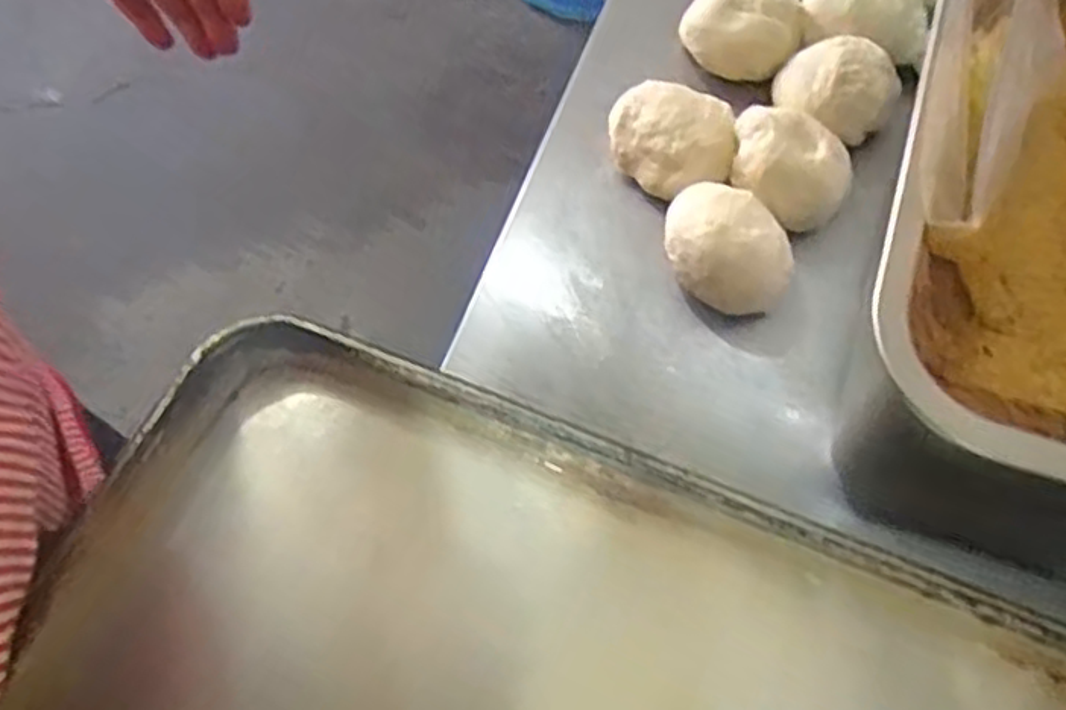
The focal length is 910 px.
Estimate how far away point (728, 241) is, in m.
0.476
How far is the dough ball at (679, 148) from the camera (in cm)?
53.4
